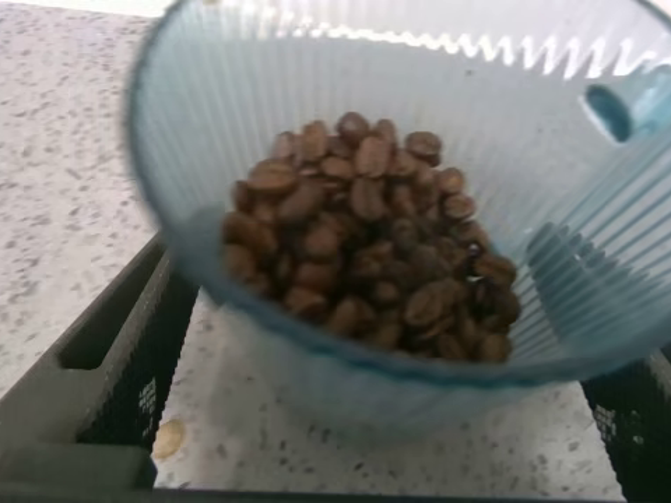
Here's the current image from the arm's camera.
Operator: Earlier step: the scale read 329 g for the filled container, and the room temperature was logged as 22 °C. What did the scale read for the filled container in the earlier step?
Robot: 329 g
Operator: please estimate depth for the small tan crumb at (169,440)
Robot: About 13.6 cm.
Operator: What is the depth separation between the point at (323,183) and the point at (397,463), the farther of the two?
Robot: Something like 2.6 cm.
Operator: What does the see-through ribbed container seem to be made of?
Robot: Clear bluish plastic
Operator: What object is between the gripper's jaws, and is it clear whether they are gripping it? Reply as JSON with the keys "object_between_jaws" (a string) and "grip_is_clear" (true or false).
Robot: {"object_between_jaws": "light blue container", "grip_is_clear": false}
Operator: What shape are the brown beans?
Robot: Small ovals
